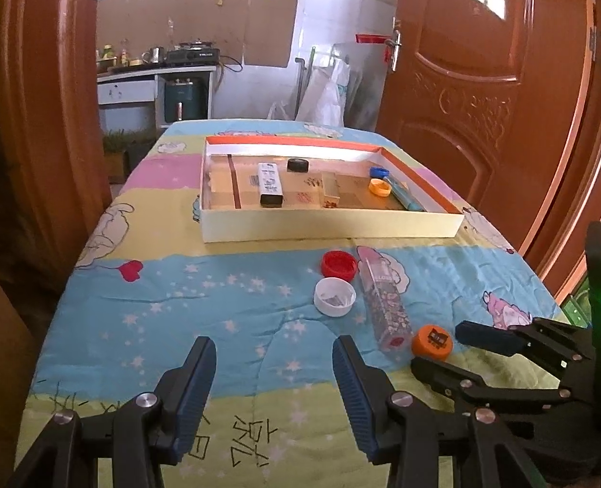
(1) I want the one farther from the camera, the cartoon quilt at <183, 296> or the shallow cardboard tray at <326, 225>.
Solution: the shallow cardboard tray
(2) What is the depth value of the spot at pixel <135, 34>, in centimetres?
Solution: about 144.2 cm
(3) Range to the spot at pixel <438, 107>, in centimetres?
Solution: about 80.3 cm
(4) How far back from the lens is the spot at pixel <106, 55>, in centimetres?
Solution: about 141.9 cm
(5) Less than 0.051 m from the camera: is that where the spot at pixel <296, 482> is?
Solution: no
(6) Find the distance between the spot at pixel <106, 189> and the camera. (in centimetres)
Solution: about 27.9 cm
